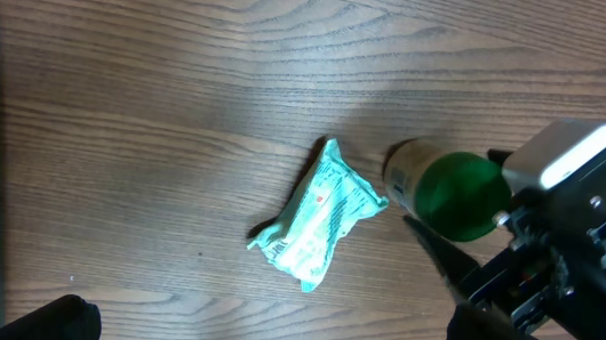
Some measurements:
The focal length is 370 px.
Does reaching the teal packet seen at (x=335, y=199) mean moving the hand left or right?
Right.

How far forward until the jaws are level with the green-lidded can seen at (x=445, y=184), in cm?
16.7 cm.

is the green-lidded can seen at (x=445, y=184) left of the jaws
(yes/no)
No.

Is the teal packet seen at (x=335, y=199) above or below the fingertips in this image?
Above.

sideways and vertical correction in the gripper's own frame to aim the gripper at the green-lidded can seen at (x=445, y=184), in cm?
12.4 cm right, 4.2 cm down.

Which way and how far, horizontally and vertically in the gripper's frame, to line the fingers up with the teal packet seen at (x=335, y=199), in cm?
5.3 cm right, 7.4 cm down.

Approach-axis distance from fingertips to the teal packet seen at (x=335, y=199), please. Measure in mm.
205 mm.

